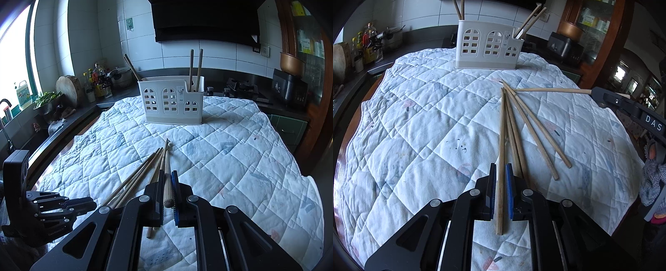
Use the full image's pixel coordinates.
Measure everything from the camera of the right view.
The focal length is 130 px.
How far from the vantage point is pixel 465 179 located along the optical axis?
0.448 ft

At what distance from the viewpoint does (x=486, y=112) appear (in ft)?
0.70

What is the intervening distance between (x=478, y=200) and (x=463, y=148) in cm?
9.9

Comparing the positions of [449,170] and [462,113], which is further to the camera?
[462,113]

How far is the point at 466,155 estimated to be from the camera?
6.11 inches

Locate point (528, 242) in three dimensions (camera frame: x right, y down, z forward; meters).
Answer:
(0.030, 0.115, 0.099)

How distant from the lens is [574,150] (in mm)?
201

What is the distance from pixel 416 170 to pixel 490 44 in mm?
334

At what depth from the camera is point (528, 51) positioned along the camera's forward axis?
2.535ft

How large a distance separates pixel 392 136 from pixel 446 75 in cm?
20.3

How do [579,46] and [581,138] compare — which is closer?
[581,138]

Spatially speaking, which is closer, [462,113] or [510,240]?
[510,240]

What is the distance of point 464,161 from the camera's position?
15.0 centimetres

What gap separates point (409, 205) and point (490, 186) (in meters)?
0.10

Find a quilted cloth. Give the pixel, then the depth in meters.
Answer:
(420,116), 0.178 meters

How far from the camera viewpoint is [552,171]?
0.16 meters

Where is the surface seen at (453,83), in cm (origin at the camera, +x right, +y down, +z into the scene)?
(-10.6, -11.4, 25.5)

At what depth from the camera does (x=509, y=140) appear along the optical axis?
183mm
